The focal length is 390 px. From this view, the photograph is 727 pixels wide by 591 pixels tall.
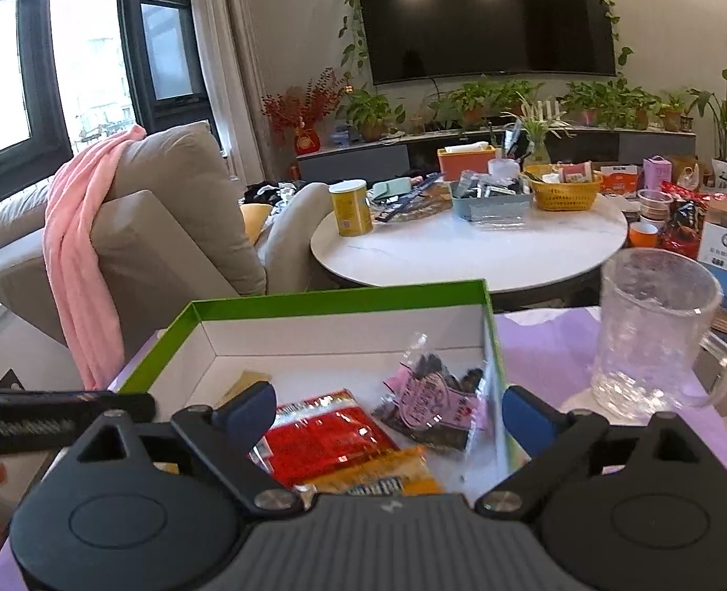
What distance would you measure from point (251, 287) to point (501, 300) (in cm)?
44.2

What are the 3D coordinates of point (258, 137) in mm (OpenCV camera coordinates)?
(-663, -976, 2211)

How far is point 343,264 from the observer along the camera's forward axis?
2.507 ft

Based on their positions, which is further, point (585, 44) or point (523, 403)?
point (585, 44)

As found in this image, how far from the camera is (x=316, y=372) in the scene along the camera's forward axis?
0.339m

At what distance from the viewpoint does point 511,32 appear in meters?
1.823

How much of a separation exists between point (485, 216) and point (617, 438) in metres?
0.774

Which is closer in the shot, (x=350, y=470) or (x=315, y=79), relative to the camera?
(x=350, y=470)

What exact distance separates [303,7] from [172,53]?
86.5cm

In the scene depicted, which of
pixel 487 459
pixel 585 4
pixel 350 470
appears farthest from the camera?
pixel 585 4

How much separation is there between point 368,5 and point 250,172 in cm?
126.8

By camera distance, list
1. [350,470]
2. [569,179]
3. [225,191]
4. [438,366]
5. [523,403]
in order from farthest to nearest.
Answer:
[569,179]
[225,191]
[438,366]
[350,470]
[523,403]

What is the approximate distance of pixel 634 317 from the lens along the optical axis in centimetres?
18.6

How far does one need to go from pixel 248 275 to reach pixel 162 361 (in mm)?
387

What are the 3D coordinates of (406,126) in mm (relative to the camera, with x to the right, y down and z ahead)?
(253, -1038, 2217)

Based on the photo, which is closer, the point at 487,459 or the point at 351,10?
the point at 487,459

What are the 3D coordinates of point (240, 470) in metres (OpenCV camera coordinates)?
(-0.023, 0.032, 0.064)

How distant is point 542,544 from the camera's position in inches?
1.69

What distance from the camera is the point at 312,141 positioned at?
2284 millimetres

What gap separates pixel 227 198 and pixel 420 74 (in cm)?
198.2

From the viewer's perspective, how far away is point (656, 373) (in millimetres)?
192

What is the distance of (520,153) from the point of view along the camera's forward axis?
1066 mm

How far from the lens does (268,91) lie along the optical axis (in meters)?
2.242
